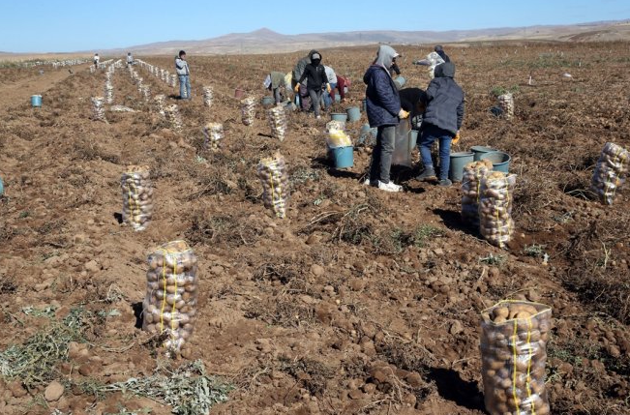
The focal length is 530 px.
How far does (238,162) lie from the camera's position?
8319 mm

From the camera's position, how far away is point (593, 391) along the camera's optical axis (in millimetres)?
3147

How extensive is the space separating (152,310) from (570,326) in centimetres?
298

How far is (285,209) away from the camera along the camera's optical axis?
616 cm

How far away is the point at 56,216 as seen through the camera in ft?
20.5

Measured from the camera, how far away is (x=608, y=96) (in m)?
13.2

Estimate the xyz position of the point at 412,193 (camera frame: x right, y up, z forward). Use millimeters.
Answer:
(1248, 173, 6768)

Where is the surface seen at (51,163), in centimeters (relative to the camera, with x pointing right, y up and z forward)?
(-420, 70, 857)

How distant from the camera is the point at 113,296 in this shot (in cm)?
415

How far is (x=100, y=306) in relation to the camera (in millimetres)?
4060

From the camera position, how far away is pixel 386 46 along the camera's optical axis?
21.0 ft

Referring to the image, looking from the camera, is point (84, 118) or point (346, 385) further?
point (84, 118)

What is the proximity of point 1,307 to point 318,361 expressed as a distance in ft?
8.06

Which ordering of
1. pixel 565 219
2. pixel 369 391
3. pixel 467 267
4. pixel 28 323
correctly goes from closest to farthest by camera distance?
1. pixel 369 391
2. pixel 28 323
3. pixel 467 267
4. pixel 565 219

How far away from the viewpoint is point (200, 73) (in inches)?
1251

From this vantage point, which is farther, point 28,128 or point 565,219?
point 28,128

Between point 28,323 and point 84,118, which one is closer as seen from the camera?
point 28,323

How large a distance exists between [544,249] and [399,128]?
2758 millimetres

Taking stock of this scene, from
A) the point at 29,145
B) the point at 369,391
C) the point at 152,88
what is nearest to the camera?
the point at 369,391

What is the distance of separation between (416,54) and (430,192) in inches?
1609

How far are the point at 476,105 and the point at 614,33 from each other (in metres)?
78.0

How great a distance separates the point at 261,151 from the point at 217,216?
3564mm

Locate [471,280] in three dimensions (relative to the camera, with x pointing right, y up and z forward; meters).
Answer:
(1.35, -0.63, 4.56)
